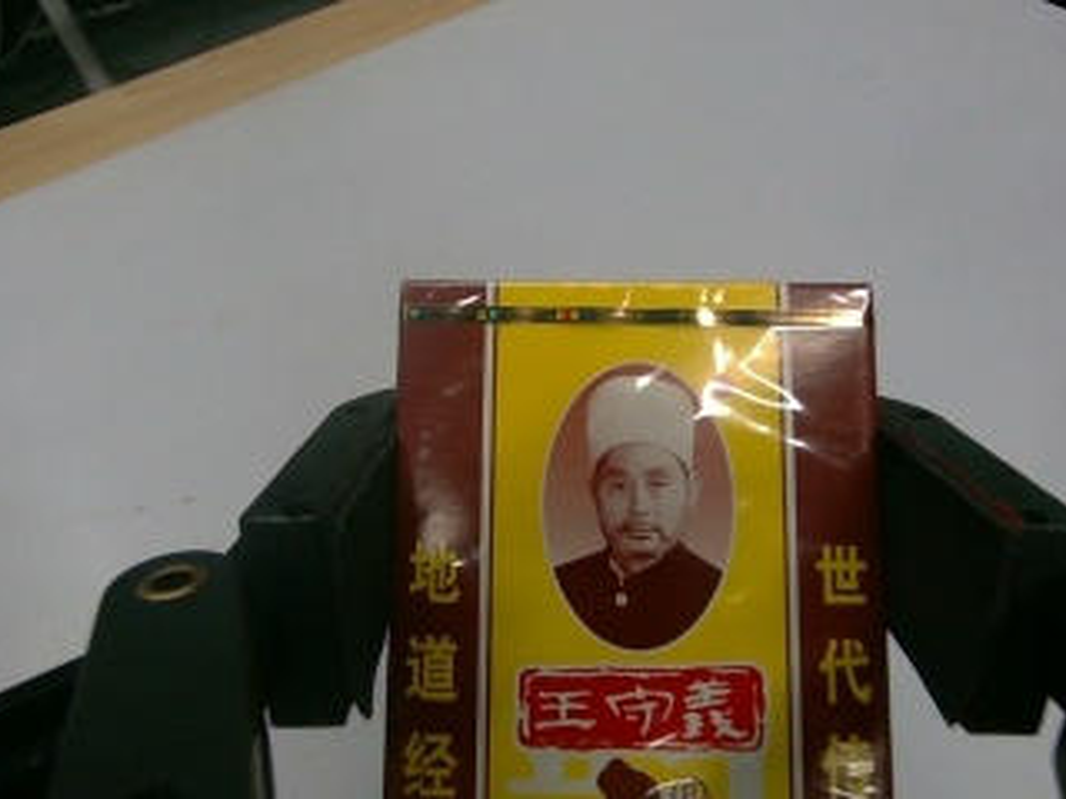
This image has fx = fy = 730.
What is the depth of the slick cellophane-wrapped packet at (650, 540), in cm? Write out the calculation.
True size ≈ 5.6 cm
Edges: (398, 540), (874, 540)
Apparent size = 874 − 398 = 476 px
Depth = focal length × true size ÷ apparent size = 730 × 5.6 ÷ 476 = 8.6 cm
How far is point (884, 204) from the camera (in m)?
0.283
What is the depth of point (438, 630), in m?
0.082
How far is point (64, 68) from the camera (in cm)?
142.5
